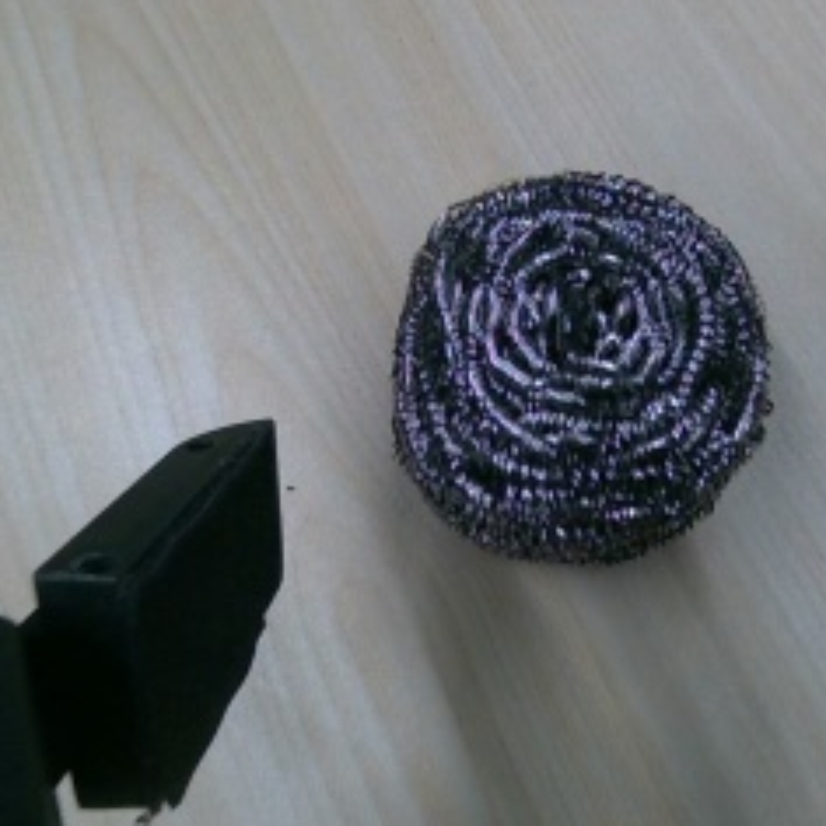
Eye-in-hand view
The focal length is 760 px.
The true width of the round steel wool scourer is 0.05 m.
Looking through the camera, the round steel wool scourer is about 0.11 m away.
